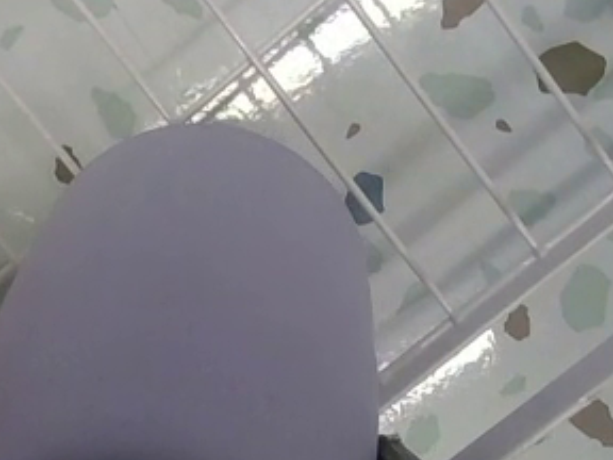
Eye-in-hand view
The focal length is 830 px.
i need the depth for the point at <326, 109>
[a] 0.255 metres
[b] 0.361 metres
a
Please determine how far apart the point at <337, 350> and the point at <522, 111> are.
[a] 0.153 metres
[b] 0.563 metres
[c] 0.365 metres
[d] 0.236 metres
a
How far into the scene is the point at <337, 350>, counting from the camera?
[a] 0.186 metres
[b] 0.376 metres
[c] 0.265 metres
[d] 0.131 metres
d
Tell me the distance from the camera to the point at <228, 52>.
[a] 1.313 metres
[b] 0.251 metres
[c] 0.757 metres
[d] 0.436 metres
b
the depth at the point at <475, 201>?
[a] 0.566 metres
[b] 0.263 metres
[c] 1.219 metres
b
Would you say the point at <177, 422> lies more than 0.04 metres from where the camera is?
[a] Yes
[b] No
a
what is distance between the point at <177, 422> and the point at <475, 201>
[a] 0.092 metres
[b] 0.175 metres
b
